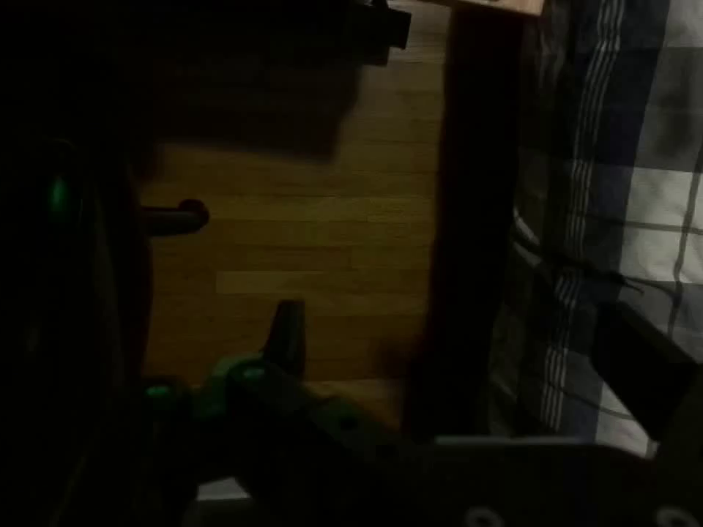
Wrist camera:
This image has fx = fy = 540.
Which sits closer to the camera, the point at (409,316) or the point at (381,443), in this frame?
A) the point at (381,443)
B) the point at (409,316)
=> A
What is the true 3D distance from the point at (283,288) to the point at (304,255)?
A) 0.3 ft
B) 0.7 ft
C) 0.2 ft
=> A
Is the point at (288,272) nearer the camera than the point at (638,167) is?
A) Yes
B) No
=> B
Depth of the point at (411,295) from the viewer?
A) 4.5 ft
B) 6.4 ft
=> A
What's the camera's distance to the point at (304,255)?
A) 8.9 ft
B) 4.3 ft
C) 18.3 ft
D) 37.9 ft
=> B
What's the distance to the point at (283,288) from the camera position?
A) 4.4 ft
B) 2.4 ft
C) 8.0 ft
=> A
